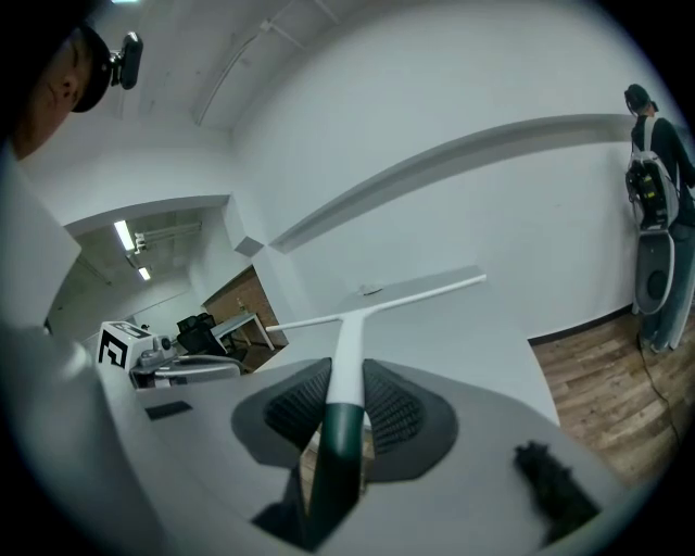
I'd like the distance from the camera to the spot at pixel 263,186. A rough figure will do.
about 133 centimeters

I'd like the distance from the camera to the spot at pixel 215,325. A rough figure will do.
about 322 centimeters

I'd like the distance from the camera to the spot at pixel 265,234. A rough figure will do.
about 151 centimeters

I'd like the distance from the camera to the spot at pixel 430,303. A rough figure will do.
about 70 centimeters

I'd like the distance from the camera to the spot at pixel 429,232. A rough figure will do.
about 98 centimeters

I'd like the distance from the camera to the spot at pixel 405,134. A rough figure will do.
about 71 centimeters

